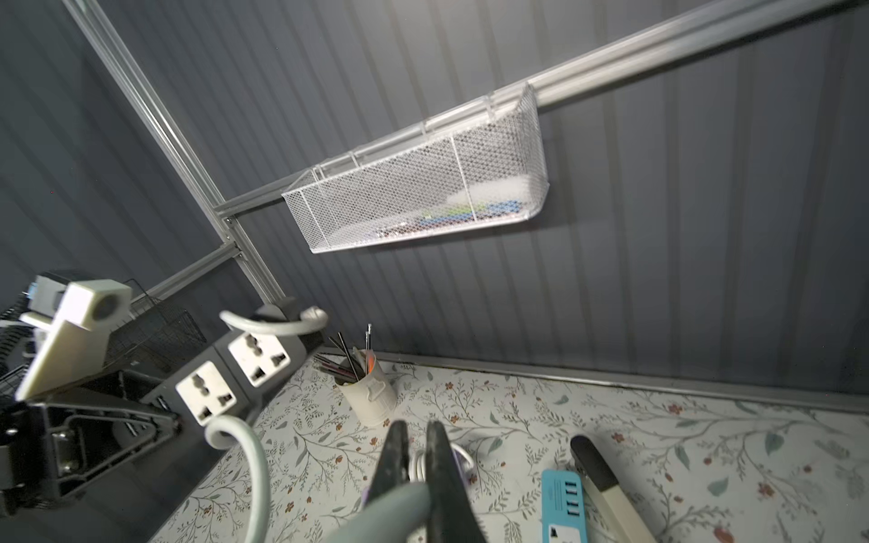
Q1. Suppose the camera were aimed squarely at the pen cup near x=369, y=394. Which way, right or left, should it pan to center the white plug near x=206, y=394?
A1. left

Q2. If the photo were read like a map with north at the top, which of the blue power strip near x=559, y=485 or the pen cup near x=369, y=394 would be further south?
A2. the blue power strip

Q3. Suppose two copies of the white plug near x=206, y=394 slid sideways at the same speed in opposite directions. Which way, right or left, is the one that exits the photo last going?
A3. right

Q4. To separate the pen cup near x=369, y=394 from the blue power strip near x=559, y=485 by inserting the gripper between them, on which side of the blue power strip near x=559, y=485 does it enter in the image, left or right?
A4. left

Q5. Which of the blue power strip near x=559, y=485 or the white plug near x=206, y=394 leaves more empty space between itself and the bottom of the image?
A5. the white plug

